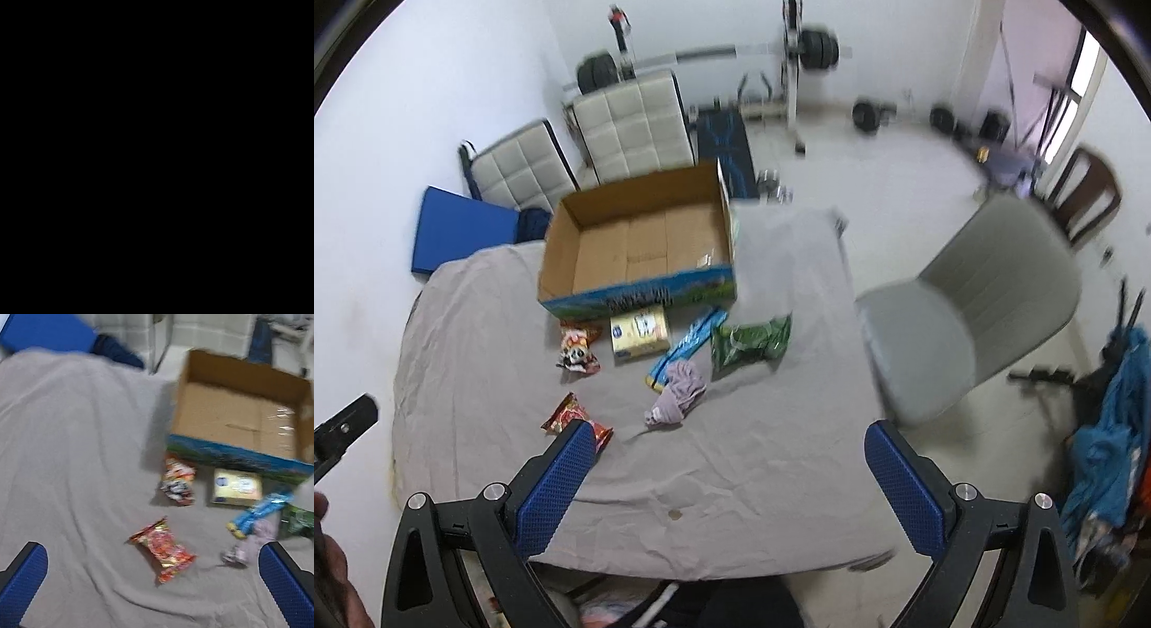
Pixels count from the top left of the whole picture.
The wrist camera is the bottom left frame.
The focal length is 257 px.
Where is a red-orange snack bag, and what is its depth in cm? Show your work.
Position in the image: (163, 551)
Edges: (147, 526), (179, 572)
Size in the image = sqrt((179 - 147)^2 + (572 - 526)^2) = 56 px
True size: about 11.0 cm
Distance from the camera = focal length * true size / size in the image = 257 * 11.0 / 56 = 50.5 cm
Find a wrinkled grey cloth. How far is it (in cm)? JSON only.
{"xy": [51, 451], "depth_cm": 58.3}
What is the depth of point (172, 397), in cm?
65.4
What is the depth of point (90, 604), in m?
0.433
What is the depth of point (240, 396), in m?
0.643
